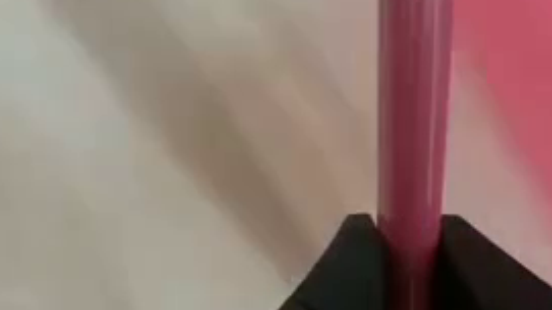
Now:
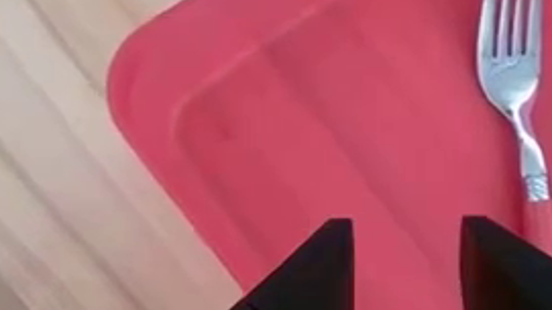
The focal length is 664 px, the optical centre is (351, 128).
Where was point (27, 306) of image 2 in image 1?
[231, 127]
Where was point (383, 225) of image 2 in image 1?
out of view
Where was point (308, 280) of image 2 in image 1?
on the gripper
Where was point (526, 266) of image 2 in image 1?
on the gripper
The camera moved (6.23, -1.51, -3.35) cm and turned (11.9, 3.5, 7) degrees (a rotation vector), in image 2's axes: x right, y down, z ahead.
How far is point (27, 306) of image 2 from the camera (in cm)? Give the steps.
Same point in image 1: (231, 127)
Lens distortion: small
With the camera's turn undone = (231, 127) rotated by (-11.9, -3.5, -7) degrees = (195, 285)
Disparity in x = 195 - 27 = 168 px
Pixels from centre = 195 - 351 = -156 px
Depth = (focal length × move right - pixels from centre × move ahead) / disparity = (664 × 6.23 - (-156) × (-3.35)) / 168 = (4136.72 - 522.6) / 168 = 3614.12 / 168 = 21.5 cm
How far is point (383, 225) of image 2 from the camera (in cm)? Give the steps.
Same point in image 1: out of view, so can't triangulate
Estimated depth ≈ 23.9 cm
